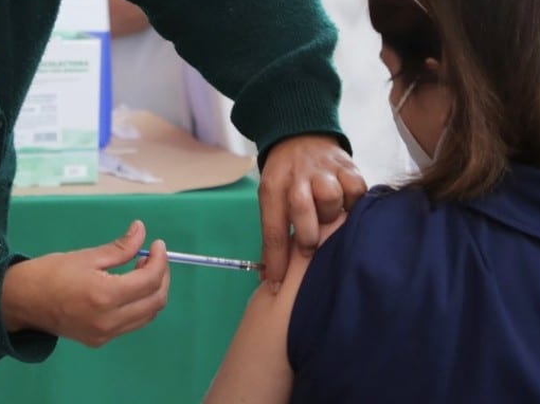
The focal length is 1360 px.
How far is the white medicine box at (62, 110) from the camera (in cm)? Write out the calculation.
Endpoints: (59, 34), (55, 187)
Real span ≈ 22.6 cm
Apparent span = √((59 - 55)² + (187 - 34)²) = 153 px
Depth = focal length · real span / apparent span = 1360 · 22.6 / 153 = 200.9 cm
